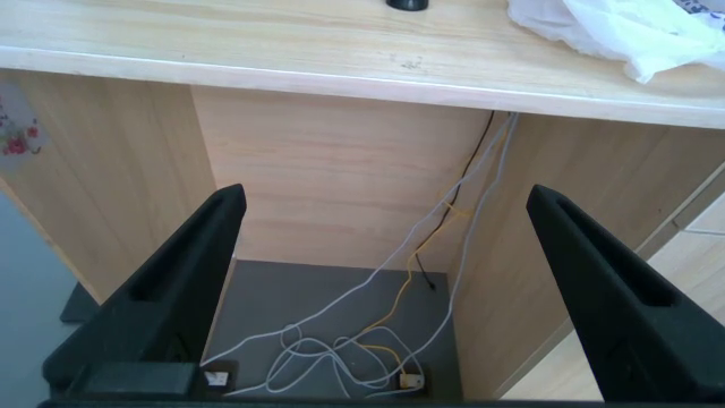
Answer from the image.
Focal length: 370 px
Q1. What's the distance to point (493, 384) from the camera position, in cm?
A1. approx. 89 centimetres

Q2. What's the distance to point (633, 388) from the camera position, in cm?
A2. approx. 8 centimetres

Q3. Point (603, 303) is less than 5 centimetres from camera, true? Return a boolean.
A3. false

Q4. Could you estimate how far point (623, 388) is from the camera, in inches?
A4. approx. 3 inches

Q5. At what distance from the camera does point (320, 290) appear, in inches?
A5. approx. 49 inches

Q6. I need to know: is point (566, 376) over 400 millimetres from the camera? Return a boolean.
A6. true

